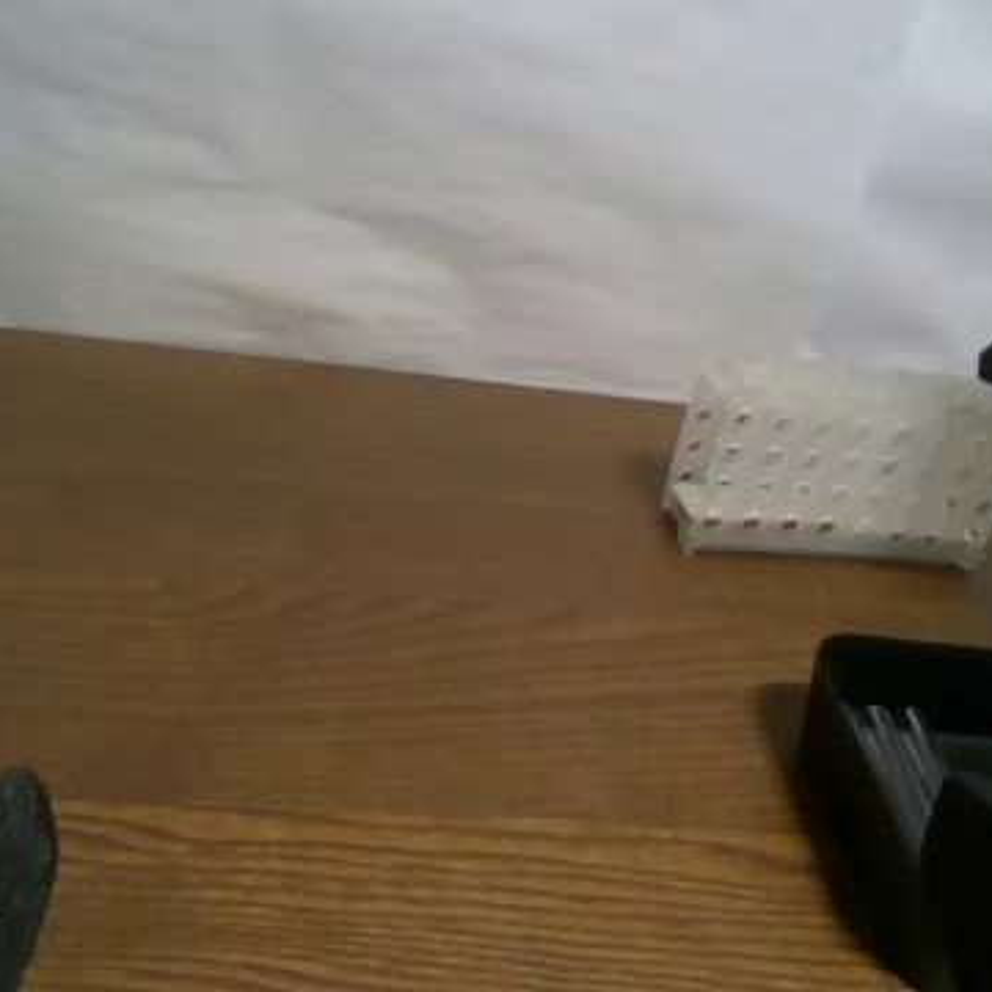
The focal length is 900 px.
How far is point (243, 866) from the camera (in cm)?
28.1
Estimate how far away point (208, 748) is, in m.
0.321
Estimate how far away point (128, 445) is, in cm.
49.4
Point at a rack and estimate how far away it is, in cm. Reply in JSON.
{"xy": [850, 472], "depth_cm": 46.8}
